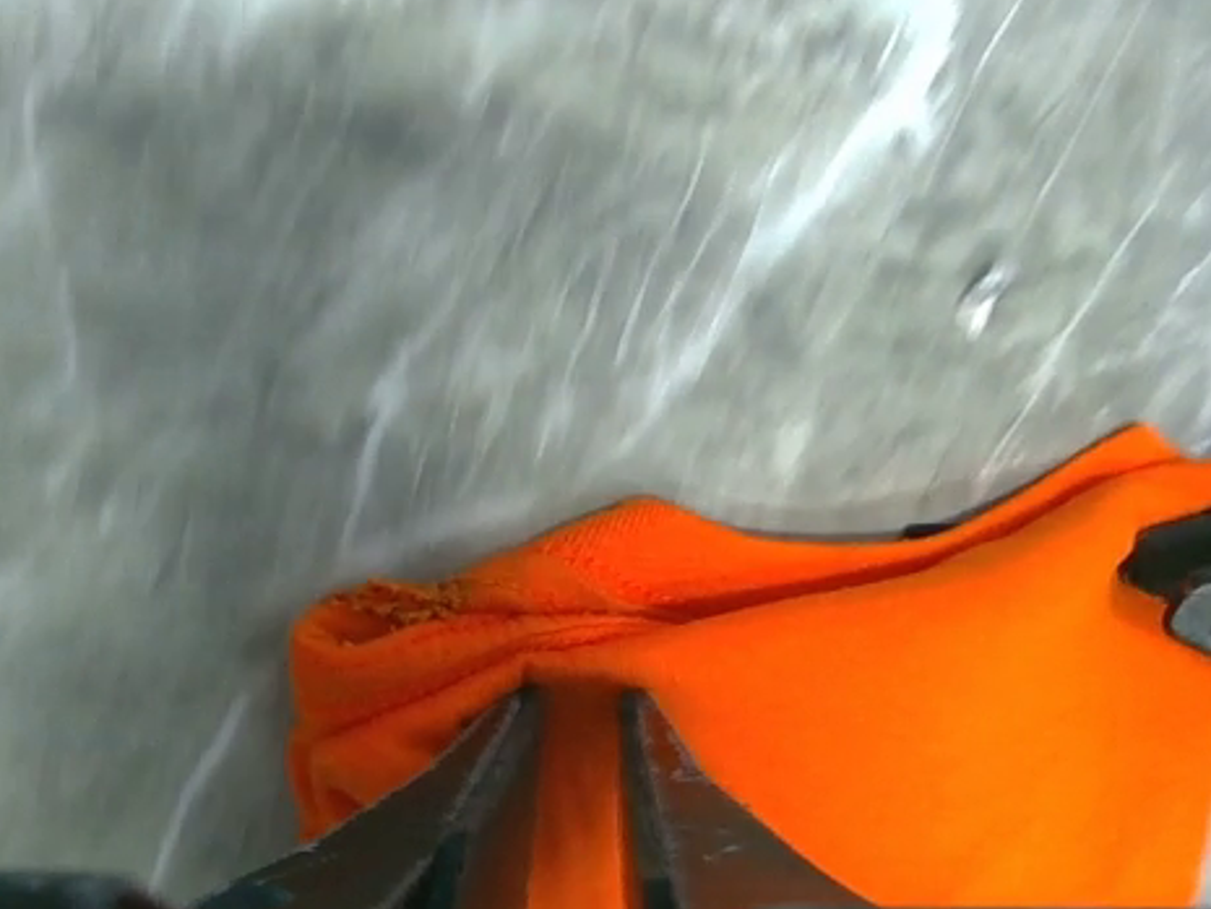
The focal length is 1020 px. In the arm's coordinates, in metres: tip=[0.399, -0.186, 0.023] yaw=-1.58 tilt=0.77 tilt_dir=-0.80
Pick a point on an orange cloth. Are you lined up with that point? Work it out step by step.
Orange cloth: at (962, 714)
Going straight down, the gripper lands at: (573, 711)
Gap right in the picture ≈ 0.089 m
Gap up in the picture ≈ -0.024 m
Picture right, in the arm's axes = (cos(yaw), sin(yaw)) = (cos(-1.58), sin(-1.58)) = (-0.009, -1.000)
Picture up, in the arm's axes = (-sin(yaw), cos(yaw)) = (1.000, -0.009)
Move = gap right × picture right + gap up × picture up = 0.089 × (-0.009, -1.000) + (-0.024) × (1.000, -0.009) = (-0.025, -0.089) m
Target = tip + move = (0.399, -0.186) + (-0.025, -0.089) = (0.374, -0.275) m
Length of the move = √((-0.025)² + (-0.089)²) = 0.092 m
Lined up (within 0.02 m)? 0.092 ≥ 0.02, so no
